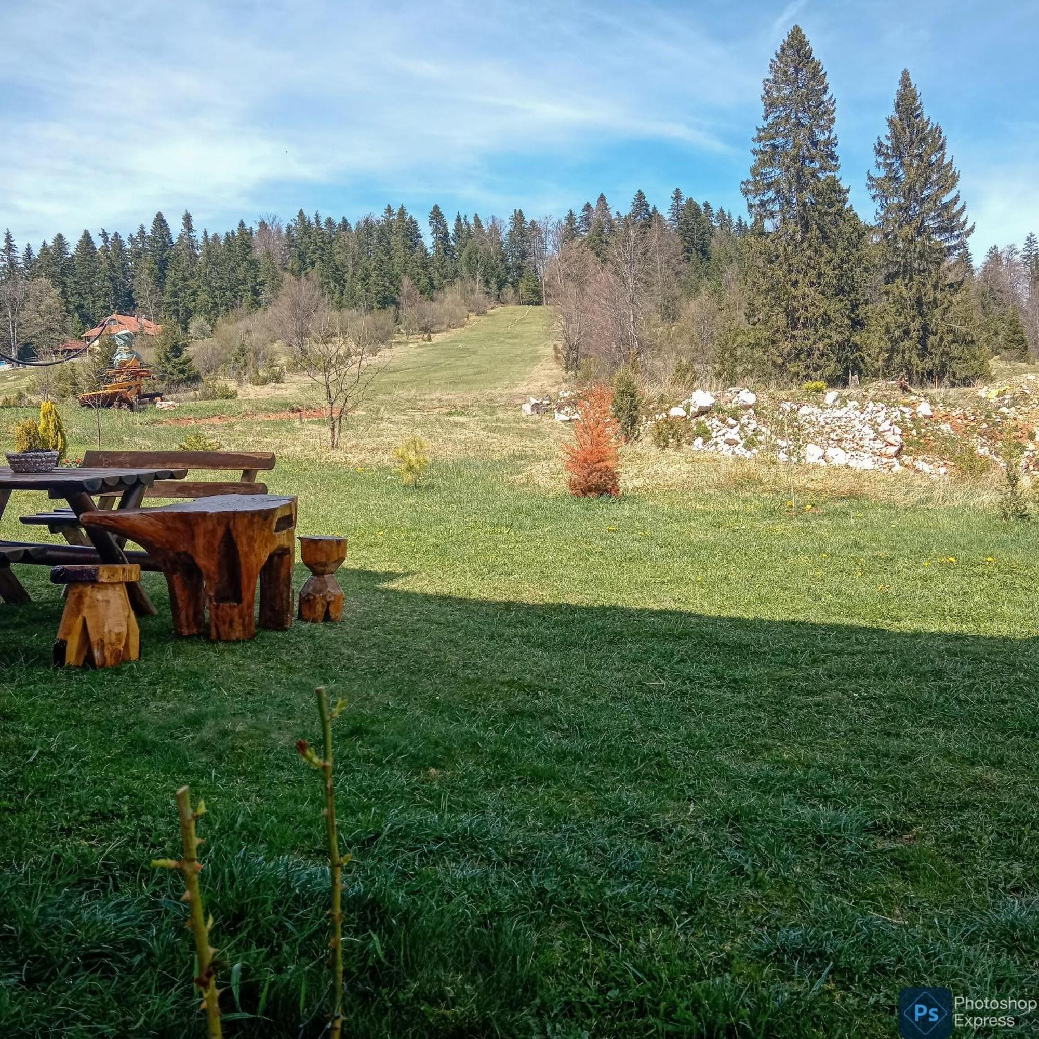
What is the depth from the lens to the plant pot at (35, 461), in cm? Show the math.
Edge pixels: (7, 462), (58, 459)
Real size across the line of sight ~ 28.7 cm
Size in pixels = sqrt((58 - 7)**2 + (462 - 459)**2) = 51 px
Focal length ~ 780 px
Distance = focal length * real size / size in pixels = 780 * 28.7 / 51 = 438.9 cm
